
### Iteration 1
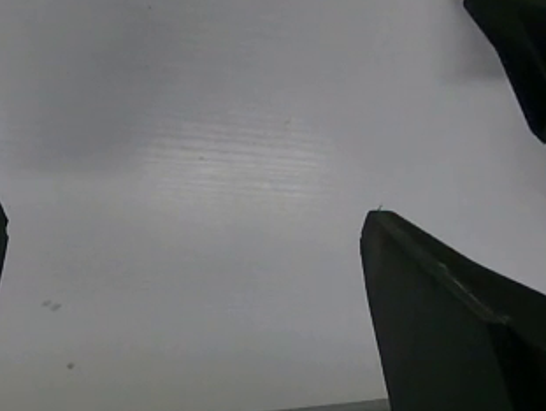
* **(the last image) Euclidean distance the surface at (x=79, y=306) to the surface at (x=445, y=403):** 26 centimeters
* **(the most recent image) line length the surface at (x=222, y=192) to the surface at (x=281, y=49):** 8 centimeters

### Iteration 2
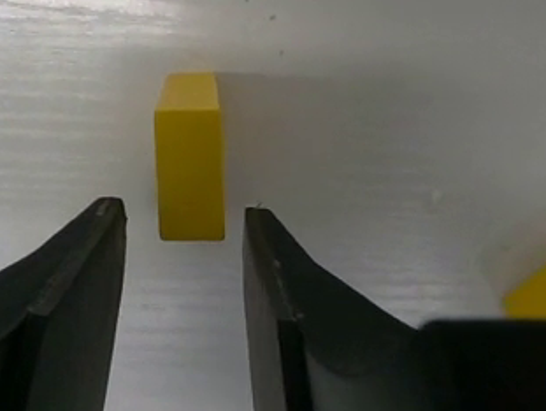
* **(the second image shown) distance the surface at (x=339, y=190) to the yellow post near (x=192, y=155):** 6 centimeters
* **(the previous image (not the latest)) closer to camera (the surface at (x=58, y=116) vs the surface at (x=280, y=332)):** the surface at (x=58, y=116)

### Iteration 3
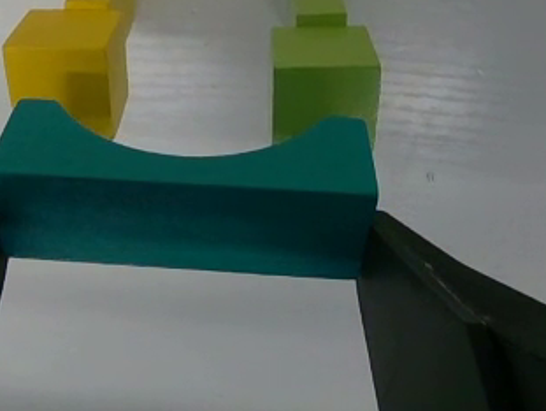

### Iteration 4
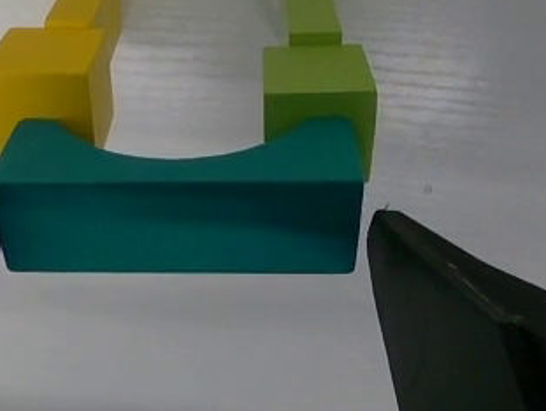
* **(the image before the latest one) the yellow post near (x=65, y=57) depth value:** 15 centimeters
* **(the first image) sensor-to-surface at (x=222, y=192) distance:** 34 centimeters
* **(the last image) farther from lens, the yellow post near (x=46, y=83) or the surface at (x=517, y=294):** the yellow post near (x=46, y=83)
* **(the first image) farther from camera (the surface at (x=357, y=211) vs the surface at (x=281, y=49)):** the surface at (x=357, y=211)
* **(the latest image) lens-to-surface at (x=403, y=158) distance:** 25 centimeters
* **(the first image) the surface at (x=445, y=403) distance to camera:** 10 centimeters
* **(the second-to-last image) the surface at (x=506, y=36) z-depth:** 23 centimeters
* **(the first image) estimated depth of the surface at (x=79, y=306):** 34 centimeters
